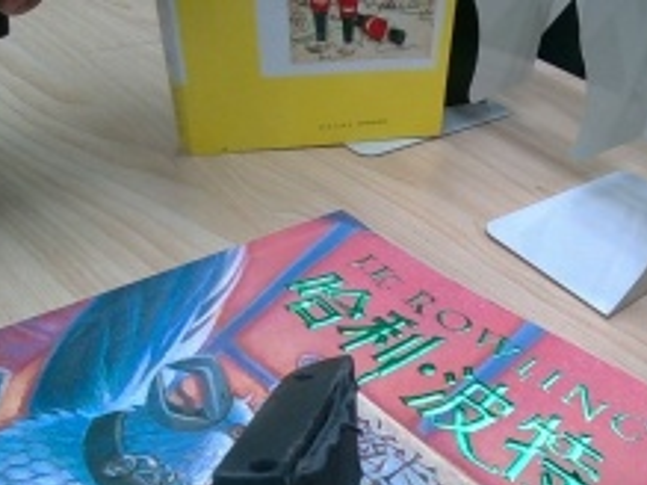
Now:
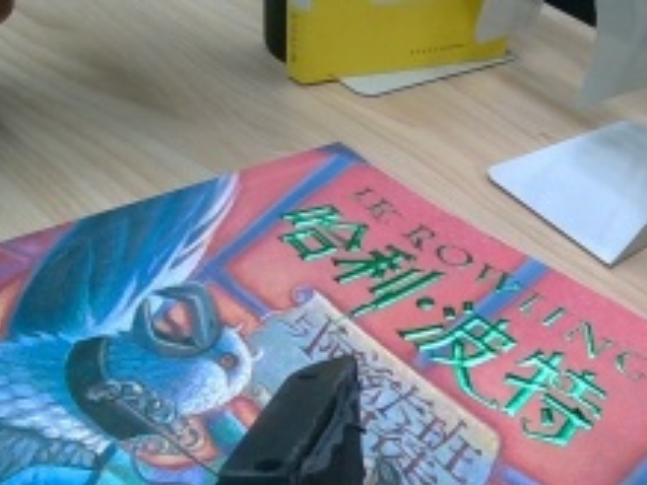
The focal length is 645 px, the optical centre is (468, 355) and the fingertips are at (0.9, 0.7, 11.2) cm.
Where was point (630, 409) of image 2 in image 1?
[626, 471]
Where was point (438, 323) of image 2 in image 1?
[440, 389]
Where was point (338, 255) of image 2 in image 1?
[342, 323]
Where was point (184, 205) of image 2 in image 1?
[195, 278]
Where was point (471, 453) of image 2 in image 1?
out of view
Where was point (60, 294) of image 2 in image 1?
[78, 370]
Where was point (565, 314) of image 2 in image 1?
[562, 377]
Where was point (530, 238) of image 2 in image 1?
[528, 291]
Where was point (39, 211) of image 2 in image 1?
[61, 288]
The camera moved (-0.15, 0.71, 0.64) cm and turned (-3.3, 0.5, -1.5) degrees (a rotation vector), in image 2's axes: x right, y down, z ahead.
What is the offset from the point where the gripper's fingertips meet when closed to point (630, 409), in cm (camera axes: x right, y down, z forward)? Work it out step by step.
Match in image 1: (626, 471)
Lens distortion: small
With the camera's turn undone = (626, 471) rotated by (3.3, -0.5, 1.5) degrees = (616, 437)
Shift in y = 437 - 409 = 28 px
Pixels from centre = 437 - 355 = 82 px
Depth = (focal length * move down - pixels from centre * move ahead) / shift = (645 * 0.71 - 82 * 0.64) / 28 = (457.95 - 52.48) / 28 = 405.47 / 28 = 14.5 cm
Right of the camera = (x - centre x) * depth / focal length = (630 - 468) * 14.5 / 645 = 3.6 cm
Down from the camera = (y - centre y) * depth / focal length = (409 - 355) * 14.5 / 645 = 1.2 cm
Offset = (right, down, depth) - fingertips = (3.6, 1.2, 14.5) - (0.9, 0.7, 11.2) = (2.7, 0.5, 3.3) cm
If I closed now, would that point be between the fingertips? no
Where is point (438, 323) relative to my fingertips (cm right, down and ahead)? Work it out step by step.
Match in image 1: (440, 389)
Lens distortion: small
With the camera's turn undone = (440, 389) rotated by (3.3, -0.5, 1.5) degrees = (434, 351)
Shift in y = 351 - 323 = 28 px
Pixels from centre = 351 - 355 = -4 px
Depth = (focal length * move down - pixels from centre * move ahead) / shift = (645 * 0.71 - (-4) * 0.64) / 28 = (457.95 - (-2.56)) / 28 = 460.51 / 28 = 16.4 cm
Right of the camera = (x - centre x) * depth / focal length = (438 - 468) * 16.4 / 645 = -0.8 cm
Down from the camera = (y - centre y) * depth / focal length = (323 - 355) * 16.4 / 645 = -0.8 cm
Offset = (right, down, depth) - fingertips = (-0.8, -0.8, 16.4) - (0.9, 0.7, 11.2) = (-1.7, -1.5, 5.2) cm
If I closed now, would that point be between the fingertips? no
